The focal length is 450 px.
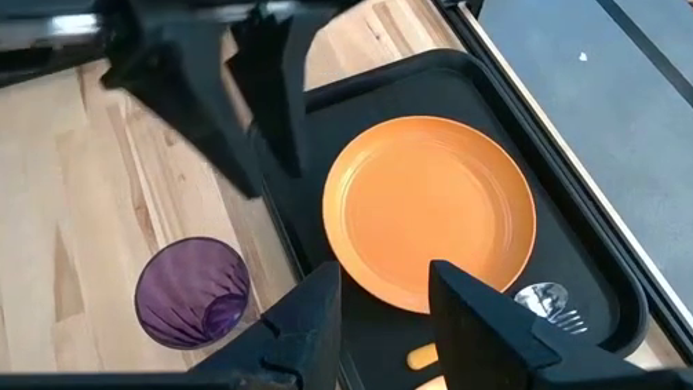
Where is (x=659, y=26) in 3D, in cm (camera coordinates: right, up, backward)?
(136.5, 73.3, -194.4)

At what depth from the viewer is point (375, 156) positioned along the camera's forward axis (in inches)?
22.61

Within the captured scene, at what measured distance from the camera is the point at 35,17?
13.2 centimetres

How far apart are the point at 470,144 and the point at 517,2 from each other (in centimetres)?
173.1

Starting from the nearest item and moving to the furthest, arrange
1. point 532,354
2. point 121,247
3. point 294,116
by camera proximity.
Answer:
1. point 532,354
2. point 294,116
3. point 121,247

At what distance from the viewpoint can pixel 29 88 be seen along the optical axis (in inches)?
24.48

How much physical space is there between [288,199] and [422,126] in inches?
7.65

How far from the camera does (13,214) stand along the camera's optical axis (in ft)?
1.777

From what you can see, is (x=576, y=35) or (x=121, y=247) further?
(x=576, y=35)

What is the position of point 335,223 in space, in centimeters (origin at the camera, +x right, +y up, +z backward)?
(-1.3, -3.4, -52.2)

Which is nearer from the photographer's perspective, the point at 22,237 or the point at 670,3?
the point at 22,237

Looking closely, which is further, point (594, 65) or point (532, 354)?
point (594, 65)

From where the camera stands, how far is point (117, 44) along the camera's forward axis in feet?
0.552

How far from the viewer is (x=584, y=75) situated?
5.960ft

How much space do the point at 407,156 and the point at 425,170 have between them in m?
0.029

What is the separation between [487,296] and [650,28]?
7.824ft

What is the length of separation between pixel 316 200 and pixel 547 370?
505 millimetres

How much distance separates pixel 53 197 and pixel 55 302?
135mm

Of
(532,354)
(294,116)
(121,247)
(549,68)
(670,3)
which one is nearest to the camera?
(532,354)

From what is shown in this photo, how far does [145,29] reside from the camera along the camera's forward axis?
0.522 feet

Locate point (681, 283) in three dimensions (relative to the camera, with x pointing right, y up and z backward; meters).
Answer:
(1.097, -0.290, -1.446)

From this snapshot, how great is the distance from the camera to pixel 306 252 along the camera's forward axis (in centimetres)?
52.9

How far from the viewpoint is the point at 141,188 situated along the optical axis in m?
0.562
